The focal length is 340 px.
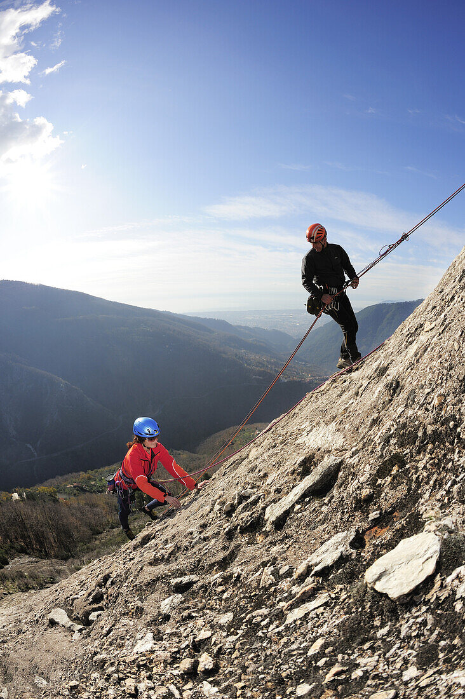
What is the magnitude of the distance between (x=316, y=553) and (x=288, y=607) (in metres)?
0.67

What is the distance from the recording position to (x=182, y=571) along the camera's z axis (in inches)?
228

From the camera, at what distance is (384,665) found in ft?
9.61

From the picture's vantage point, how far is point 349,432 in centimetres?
559

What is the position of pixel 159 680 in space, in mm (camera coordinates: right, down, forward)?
(-901, 4063, 4211)

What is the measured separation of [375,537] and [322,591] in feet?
2.79

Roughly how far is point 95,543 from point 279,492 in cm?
3189

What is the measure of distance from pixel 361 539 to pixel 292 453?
253cm

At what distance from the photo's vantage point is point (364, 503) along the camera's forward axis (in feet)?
14.2

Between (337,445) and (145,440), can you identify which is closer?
(337,445)

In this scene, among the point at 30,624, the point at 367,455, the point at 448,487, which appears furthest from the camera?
the point at 30,624

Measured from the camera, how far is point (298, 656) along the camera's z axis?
11.5ft

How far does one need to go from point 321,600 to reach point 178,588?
2712 mm

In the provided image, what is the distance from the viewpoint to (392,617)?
319cm

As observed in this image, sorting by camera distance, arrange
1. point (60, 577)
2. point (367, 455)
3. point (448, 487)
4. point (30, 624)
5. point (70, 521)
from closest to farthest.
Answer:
point (448, 487) < point (367, 455) < point (30, 624) < point (60, 577) < point (70, 521)

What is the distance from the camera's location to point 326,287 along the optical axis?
827 centimetres

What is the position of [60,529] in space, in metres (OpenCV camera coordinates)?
(-20.67, 21.58, 41.22)

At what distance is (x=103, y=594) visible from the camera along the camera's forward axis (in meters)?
6.90

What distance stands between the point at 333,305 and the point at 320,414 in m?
2.76

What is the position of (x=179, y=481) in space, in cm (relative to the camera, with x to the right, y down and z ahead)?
(-133, 331, 860)

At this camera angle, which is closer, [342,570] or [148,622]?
[342,570]

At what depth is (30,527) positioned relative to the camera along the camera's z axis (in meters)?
42.8

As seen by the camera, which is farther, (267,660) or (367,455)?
(367,455)
